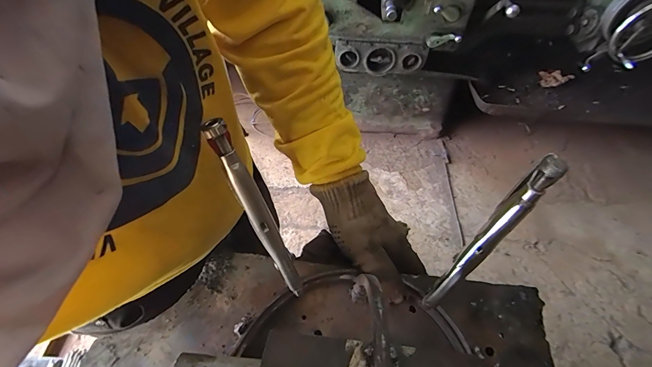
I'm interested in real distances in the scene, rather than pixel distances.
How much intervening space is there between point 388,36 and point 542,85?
951 millimetres

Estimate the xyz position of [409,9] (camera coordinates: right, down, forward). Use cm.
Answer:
(28.1, -58.1, 111.3)

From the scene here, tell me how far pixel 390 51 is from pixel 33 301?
1.271m

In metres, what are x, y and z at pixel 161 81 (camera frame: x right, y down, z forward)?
(-0.109, -0.067, 0.219)

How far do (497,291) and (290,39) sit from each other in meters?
0.324

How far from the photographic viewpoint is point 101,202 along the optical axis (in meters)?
0.164

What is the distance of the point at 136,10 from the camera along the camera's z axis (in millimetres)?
185

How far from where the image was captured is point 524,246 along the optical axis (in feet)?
4.412

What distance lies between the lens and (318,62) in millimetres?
309

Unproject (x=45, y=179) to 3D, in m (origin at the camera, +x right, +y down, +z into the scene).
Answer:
(-0.125, -0.002, 0.148)

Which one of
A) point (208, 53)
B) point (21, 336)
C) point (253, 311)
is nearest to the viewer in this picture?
point (21, 336)

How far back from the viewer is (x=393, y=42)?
121.1 centimetres

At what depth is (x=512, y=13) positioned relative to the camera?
1049mm

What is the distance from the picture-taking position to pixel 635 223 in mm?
1543

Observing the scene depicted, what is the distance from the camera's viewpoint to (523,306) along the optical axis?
0.338 m

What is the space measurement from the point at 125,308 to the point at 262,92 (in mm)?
301

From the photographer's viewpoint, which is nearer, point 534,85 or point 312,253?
point 312,253

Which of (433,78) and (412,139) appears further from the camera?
(412,139)

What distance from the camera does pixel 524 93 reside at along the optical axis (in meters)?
1.557

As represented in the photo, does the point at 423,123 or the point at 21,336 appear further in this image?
the point at 423,123

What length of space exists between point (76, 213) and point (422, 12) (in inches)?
48.13

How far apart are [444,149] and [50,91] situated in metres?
1.615

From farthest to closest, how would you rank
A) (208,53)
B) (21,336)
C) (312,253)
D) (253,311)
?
(312,253)
(253,311)
(208,53)
(21,336)
